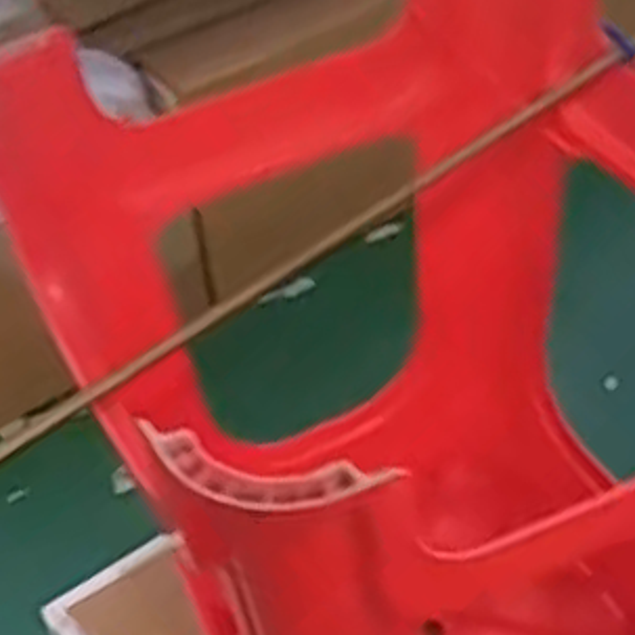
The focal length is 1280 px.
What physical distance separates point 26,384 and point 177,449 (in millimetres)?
1046

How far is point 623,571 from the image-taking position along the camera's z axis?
0.722 meters

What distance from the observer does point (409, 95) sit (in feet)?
2.684

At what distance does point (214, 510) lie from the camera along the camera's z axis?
54.0 centimetres

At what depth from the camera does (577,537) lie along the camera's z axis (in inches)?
20.97

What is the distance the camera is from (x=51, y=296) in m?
0.669

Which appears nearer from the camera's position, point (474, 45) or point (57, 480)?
point (474, 45)

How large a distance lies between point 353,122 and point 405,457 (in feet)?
0.935

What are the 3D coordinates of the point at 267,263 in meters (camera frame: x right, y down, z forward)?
(-0.063, -0.067, 1.599)

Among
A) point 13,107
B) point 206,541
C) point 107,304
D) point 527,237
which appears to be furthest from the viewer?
point 527,237

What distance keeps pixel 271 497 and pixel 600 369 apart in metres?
1.145

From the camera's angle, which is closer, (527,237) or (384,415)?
(527,237)

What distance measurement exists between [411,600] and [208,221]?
3.530ft

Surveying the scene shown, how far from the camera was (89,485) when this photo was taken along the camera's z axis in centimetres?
142.9

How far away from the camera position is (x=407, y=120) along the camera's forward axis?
2.723 ft

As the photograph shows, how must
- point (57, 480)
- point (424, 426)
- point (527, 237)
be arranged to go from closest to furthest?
point (527, 237)
point (424, 426)
point (57, 480)

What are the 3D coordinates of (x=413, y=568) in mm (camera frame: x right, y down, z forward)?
(38, 100, 505)

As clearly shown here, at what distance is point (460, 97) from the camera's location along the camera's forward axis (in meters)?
0.817

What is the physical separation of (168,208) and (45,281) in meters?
0.136

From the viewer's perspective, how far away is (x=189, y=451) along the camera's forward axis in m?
0.460

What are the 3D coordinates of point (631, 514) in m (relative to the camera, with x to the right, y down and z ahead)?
(0.134, 0.084, 0.545)

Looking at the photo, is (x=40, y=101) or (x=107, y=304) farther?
(x=107, y=304)

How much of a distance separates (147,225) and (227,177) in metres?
0.064
